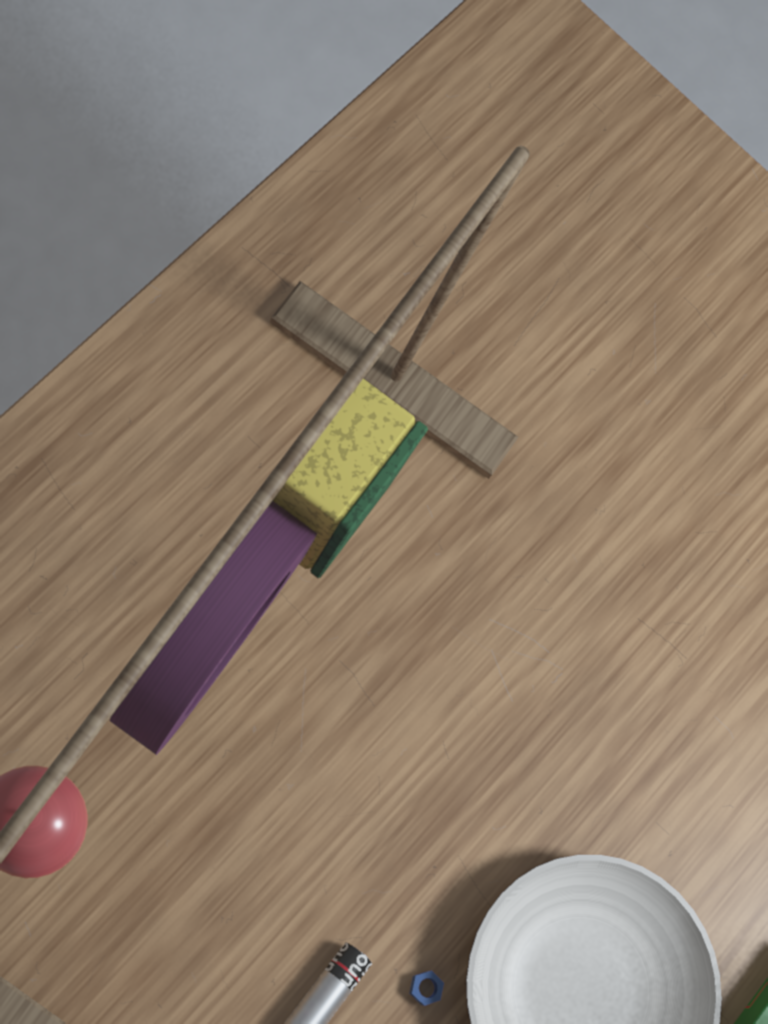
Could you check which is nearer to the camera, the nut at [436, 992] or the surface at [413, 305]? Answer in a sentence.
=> The surface at [413, 305] is in front.
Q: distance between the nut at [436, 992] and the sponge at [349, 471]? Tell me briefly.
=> About 35.2cm.
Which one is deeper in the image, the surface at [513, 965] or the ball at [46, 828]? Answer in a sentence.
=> The surface at [513, 965] is the more distant one.
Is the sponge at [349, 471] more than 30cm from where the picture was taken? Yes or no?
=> Yes
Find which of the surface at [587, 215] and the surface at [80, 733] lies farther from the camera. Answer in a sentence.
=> My answer is the surface at [587, 215].
